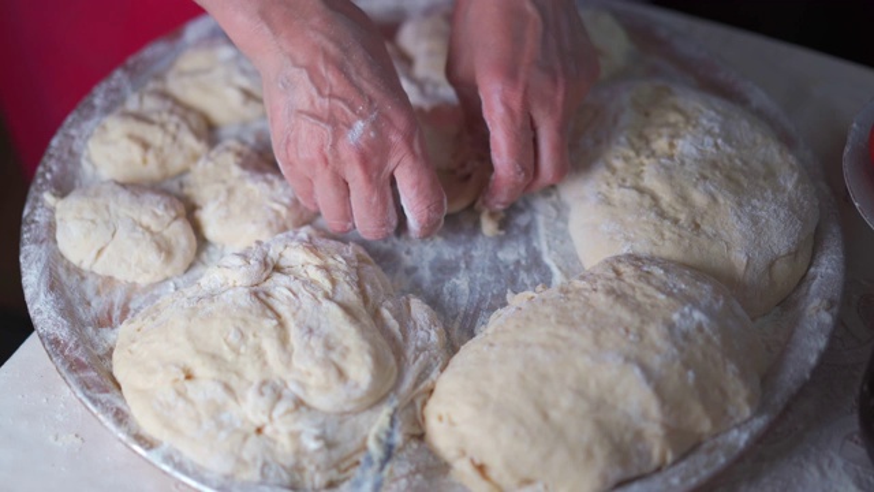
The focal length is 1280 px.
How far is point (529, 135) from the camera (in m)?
0.885
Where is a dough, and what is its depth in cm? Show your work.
Location: (690, 190)
Edges: (581, 133), (810, 250)
Apparent span = √((810 − 581)² + (250 − 133)²) = 257 px
Real span ≈ 18.0 cm
Depth = focal length × real span / apparent span = 1280 × 18.0 / 257 = 89.6 cm
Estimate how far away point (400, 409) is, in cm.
78.7
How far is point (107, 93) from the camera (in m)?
1.025
